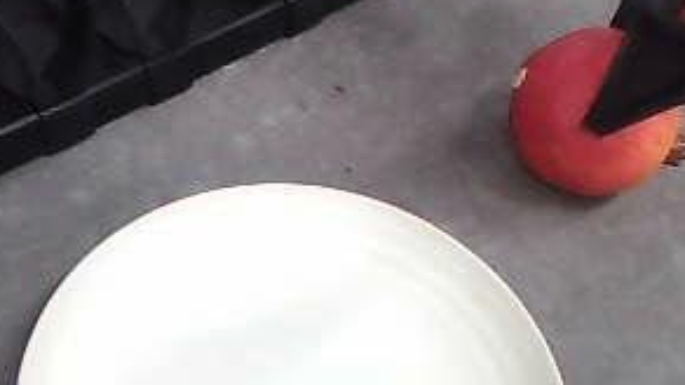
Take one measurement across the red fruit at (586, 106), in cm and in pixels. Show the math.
Physical size ≈ 7.8 cm
Edge pixels: (553, 40), (627, 187)
Apparent size = √((627 - 553)² + (187 - 40)²) = 165 px
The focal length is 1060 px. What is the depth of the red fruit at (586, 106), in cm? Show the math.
Distance from the camera = focal length · physical size / apparent size = 1060 · 7.8 / 165 = 50.1 cm
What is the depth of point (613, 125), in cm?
46.0
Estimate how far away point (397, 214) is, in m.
0.47
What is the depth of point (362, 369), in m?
0.43
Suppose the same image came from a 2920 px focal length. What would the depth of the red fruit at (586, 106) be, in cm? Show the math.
Distance from the camera = focal length · physical size / apparent size = 2920 · 7.8 / 165 = 138.0 cm
